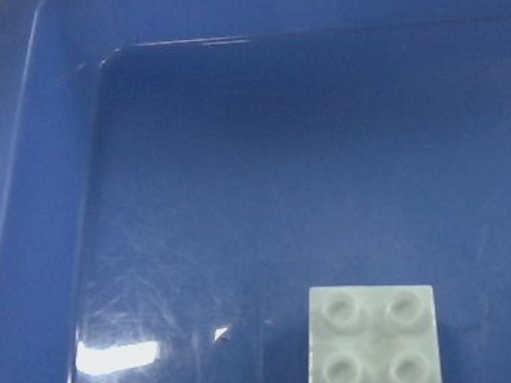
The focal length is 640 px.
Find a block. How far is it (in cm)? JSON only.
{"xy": [375, 358], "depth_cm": 15.5}
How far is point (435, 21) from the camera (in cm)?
24.1
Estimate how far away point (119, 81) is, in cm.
23.0
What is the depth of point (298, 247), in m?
0.195
